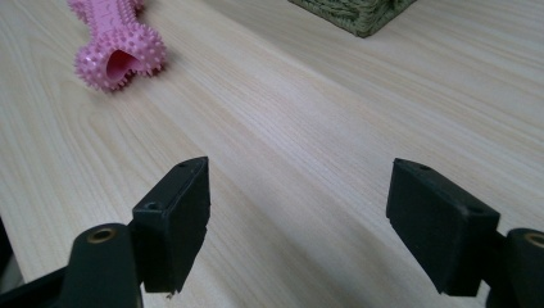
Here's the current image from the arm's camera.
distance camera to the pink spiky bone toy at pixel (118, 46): 0.18 m.
